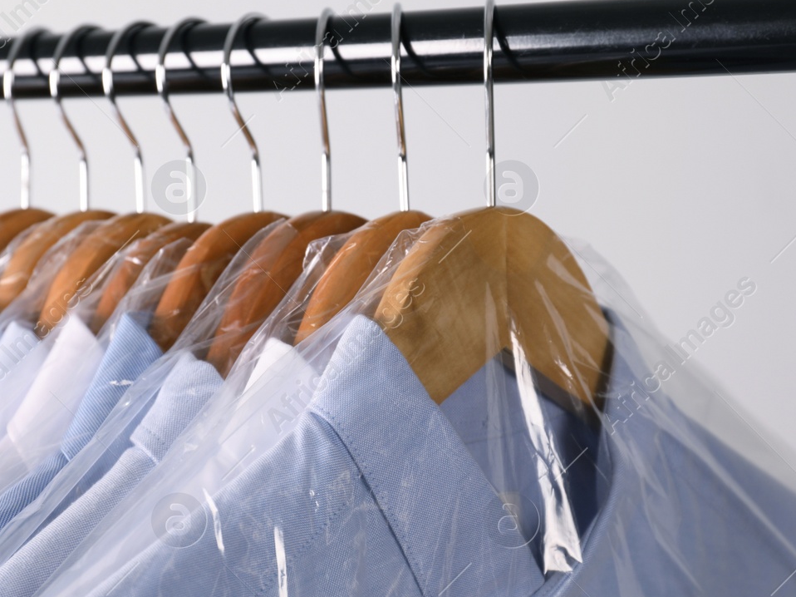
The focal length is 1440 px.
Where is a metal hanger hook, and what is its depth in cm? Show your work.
Location: (400, 106)
Edges: (395, 6), (403, 210)
Span in pixels = sqrt((403 - 395)^2 + (210 - 6)^2) = 204 px
Physical span ≈ 8.8 cm
Distance from the camera = focal length * physical span / span in pixels = 1440 * 8.8 / 204 = 62.1 cm
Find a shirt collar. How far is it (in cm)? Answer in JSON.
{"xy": [458, 485], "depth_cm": 52.1}
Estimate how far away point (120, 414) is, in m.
0.563
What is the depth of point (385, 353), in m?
0.510
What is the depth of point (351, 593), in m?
0.489
